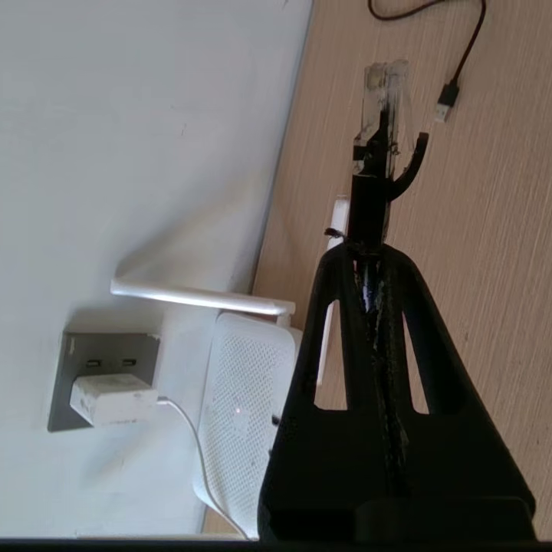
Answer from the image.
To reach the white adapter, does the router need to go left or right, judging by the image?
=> Left.
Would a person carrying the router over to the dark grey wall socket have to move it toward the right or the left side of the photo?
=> Left.
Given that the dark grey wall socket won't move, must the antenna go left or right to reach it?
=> Left.
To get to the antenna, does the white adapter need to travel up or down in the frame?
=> Up.
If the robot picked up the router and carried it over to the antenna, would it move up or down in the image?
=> Up.
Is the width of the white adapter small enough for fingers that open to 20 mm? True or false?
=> False.
